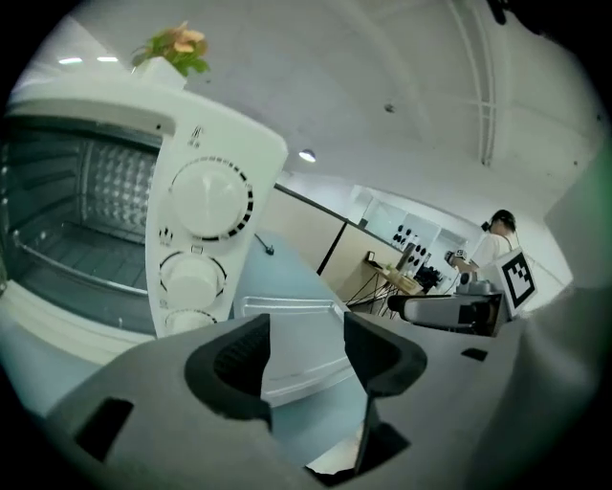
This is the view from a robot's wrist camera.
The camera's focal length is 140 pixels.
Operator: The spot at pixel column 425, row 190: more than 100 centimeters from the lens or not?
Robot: Yes
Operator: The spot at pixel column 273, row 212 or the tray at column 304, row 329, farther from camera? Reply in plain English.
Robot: Between the spot at pixel column 273, row 212 and the tray at column 304, row 329, the one lying at greater depth is the spot at pixel column 273, row 212.
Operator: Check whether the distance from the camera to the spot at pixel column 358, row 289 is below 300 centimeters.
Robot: Yes
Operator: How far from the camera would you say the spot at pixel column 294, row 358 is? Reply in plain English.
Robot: Measured from the camera, the spot at pixel column 294, row 358 is 21.7 centimeters away.
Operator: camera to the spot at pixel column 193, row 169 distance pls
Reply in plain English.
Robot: The estimated depth of the spot at pixel column 193, row 169 from the camera is 6.3 centimeters.
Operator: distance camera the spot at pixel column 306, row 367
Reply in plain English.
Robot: The spot at pixel column 306, row 367 is at a depth of 20.7 centimeters.
